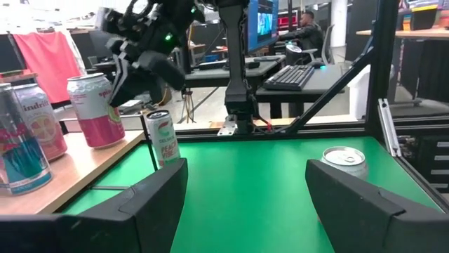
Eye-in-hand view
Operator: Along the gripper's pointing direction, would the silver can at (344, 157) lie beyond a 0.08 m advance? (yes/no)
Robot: yes
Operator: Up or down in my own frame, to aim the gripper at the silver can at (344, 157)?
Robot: down
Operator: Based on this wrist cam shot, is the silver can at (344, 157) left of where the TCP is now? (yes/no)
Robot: no
